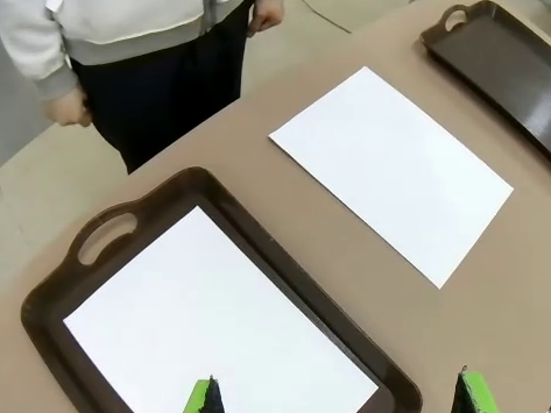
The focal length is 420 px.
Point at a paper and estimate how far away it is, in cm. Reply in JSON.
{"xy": [371, 147], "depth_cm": 56.2}
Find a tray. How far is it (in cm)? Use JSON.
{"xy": [482, 43], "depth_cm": 69.0}
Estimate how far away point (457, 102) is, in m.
0.624
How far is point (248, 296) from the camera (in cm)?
45.8
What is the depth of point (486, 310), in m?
0.509
